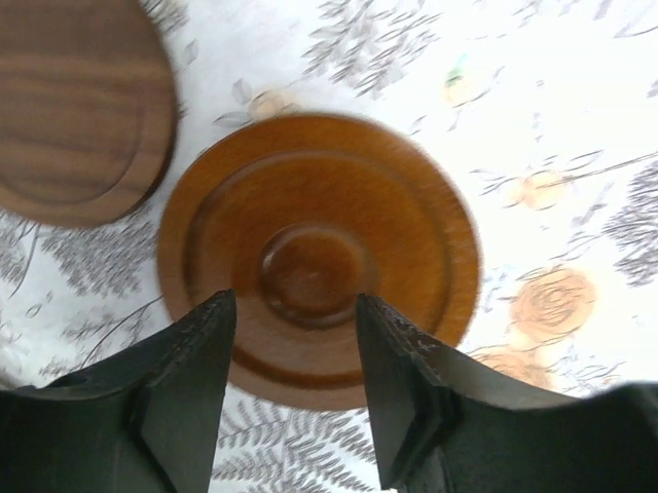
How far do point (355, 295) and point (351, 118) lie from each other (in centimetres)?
6.0

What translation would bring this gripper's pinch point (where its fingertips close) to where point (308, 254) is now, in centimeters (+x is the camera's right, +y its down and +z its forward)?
(0.5, -1.8, 0.2)

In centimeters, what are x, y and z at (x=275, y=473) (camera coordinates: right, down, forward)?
(-2.5, 10.4, 19.8)

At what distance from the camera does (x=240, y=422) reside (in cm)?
18.8

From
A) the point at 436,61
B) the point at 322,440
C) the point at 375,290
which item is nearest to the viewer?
the point at 436,61

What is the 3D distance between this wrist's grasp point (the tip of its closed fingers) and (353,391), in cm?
4.5

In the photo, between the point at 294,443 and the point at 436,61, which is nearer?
the point at 436,61

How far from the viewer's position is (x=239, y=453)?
0.195 meters

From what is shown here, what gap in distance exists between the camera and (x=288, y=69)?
0.442ft

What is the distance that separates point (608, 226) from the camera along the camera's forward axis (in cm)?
14.7

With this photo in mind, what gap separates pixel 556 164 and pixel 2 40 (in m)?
0.176

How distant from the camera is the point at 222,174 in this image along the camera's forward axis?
139 millimetres

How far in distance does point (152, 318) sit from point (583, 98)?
0.544 ft

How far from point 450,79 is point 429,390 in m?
0.098

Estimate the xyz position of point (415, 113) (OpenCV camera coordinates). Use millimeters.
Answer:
(26, -41, 137)

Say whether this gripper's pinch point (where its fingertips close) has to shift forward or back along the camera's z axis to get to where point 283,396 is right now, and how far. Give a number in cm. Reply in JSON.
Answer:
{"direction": "forward", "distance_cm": 2.3}

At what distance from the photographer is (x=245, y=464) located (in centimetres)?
19.7

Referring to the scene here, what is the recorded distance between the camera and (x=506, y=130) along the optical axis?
5.43 inches

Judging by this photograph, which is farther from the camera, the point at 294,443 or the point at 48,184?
the point at 294,443

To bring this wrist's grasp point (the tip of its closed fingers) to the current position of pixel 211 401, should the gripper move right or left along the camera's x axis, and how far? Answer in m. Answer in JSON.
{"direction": "left", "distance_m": 0.018}

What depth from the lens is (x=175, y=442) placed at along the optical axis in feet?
0.257

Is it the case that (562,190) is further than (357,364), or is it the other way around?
(357,364)

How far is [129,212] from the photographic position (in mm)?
149

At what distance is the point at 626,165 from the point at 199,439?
14.4 centimetres

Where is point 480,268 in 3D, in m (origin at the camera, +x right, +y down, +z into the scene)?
(0.049, 0.007, 0.146)

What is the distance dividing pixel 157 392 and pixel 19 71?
0.408ft

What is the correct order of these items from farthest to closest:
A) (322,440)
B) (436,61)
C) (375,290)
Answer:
(322,440) > (375,290) > (436,61)
